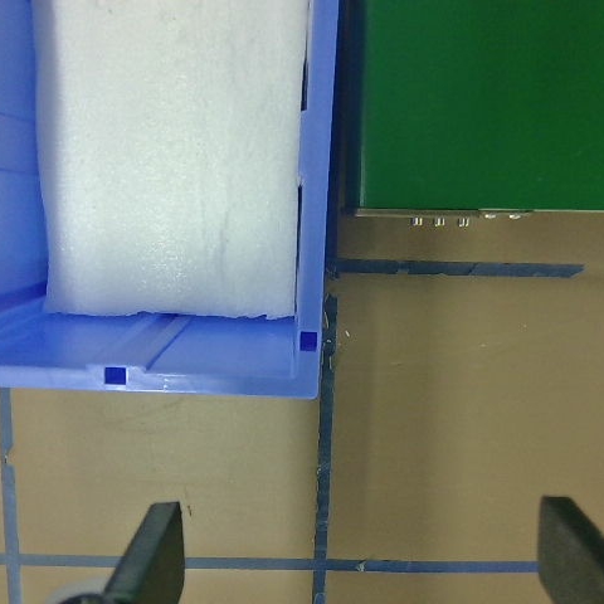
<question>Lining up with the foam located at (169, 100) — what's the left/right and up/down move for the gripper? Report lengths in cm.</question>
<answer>left 10.4cm, then up 16.2cm</answer>
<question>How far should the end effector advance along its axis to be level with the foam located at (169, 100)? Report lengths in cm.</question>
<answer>23.0cm</answer>
